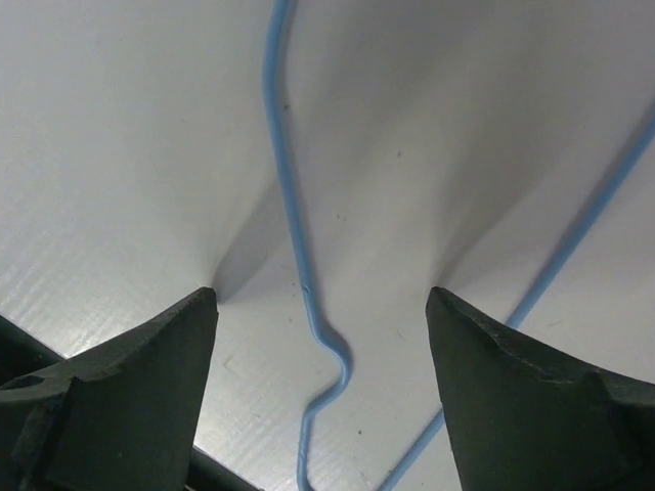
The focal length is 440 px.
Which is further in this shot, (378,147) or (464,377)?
(378,147)

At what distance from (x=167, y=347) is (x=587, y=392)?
0.08 metres

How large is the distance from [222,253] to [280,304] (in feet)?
0.09

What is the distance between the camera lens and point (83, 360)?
86mm

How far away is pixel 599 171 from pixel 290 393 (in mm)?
130

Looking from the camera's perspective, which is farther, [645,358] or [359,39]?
[645,358]

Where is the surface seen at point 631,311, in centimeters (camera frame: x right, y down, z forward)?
(10.8, 2.3, 15.5)

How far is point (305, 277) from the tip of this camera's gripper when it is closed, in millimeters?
8

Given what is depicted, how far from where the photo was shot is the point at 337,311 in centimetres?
15.5

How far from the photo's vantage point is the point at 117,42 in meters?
0.13

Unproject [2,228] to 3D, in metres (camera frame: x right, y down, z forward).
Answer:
(-0.108, -0.006, 0.145)

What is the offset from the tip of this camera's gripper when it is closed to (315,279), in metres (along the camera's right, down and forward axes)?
(-0.002, -0.005, 0.001)

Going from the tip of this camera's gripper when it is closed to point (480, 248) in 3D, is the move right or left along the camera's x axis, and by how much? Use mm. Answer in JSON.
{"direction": "right", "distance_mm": 53}

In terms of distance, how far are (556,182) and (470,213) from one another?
0.093 ft

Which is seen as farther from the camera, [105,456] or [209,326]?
[209,326]

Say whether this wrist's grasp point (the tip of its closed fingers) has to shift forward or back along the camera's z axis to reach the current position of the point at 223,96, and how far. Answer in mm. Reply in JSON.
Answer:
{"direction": "back", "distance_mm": 18}

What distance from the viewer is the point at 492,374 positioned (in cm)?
9.2

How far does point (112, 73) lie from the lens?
0.423ft

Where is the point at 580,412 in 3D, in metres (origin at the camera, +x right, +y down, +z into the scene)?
(0.035, 0.023, 0.061)

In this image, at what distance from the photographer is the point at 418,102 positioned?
0.434 ft

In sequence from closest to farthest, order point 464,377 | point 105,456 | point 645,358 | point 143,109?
point 105,456, point 464,377, point 143,109, point 645,358

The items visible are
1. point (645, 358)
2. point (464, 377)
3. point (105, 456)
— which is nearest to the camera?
point (105, 456)

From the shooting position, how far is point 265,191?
5.54 inches

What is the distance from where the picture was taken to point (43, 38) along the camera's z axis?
0.13 meters

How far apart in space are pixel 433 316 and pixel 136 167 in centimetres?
10.5

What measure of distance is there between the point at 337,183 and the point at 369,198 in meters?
0.01

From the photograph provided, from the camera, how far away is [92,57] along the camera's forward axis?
0.419 ft
